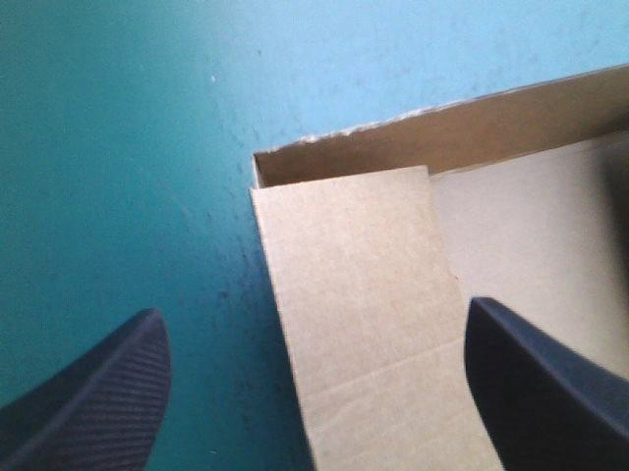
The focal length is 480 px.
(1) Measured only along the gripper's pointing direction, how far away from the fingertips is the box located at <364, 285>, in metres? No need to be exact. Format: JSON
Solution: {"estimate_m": 0.10}
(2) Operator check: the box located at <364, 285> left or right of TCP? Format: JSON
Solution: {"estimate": "right"}
